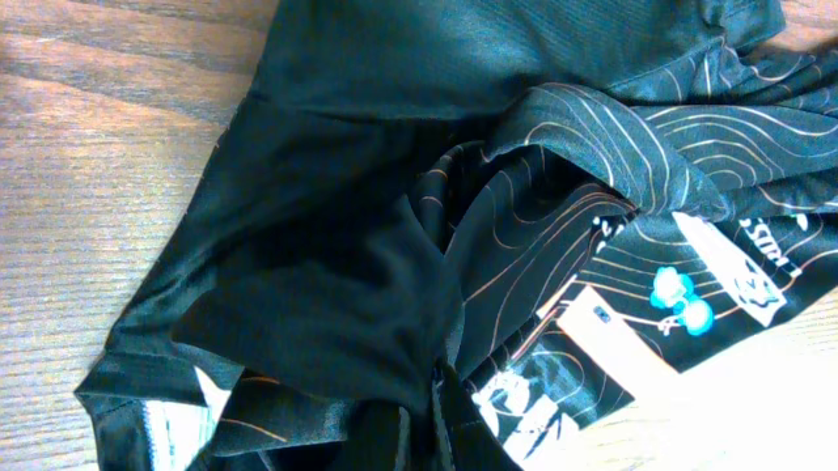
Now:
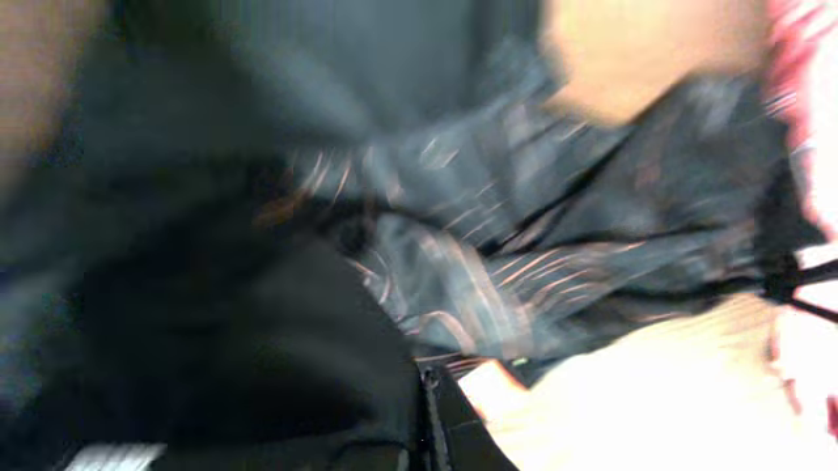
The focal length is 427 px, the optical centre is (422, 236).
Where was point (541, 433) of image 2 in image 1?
[691, 431]
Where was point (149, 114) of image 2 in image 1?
[326, 69]
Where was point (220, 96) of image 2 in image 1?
[390, 48]
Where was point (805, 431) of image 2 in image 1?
out of view
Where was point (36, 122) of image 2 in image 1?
[232, 79]
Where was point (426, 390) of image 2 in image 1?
on the gripper
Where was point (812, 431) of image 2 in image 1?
out of view
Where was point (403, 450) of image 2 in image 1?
on the gripper
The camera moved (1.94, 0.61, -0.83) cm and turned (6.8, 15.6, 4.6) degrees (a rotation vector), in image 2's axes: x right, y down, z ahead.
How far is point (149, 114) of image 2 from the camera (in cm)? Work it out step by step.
In image 1: (326, 69)
Lens distortion: small
Corrected for the turn = (326, 69) rotated by (-6.8, -15.6, -4.6) degrees = (187, 124)
Shift in x = 187 - 149 = 38 px
Pixels from centre = 187 - 422 = -235 px
Depth = (focal length * move right - pixels from centre * move ahead) / shift = (427 * 1.94 - (-235) * (-0.83)) / 38 = (828.38 - 195.05) / 38 = 633.33 / 38 = 16.7 cm
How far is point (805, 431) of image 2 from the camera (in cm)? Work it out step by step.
In image 1: out of view, so can't triangulate
Depth by eye ≈ 47.1 cm
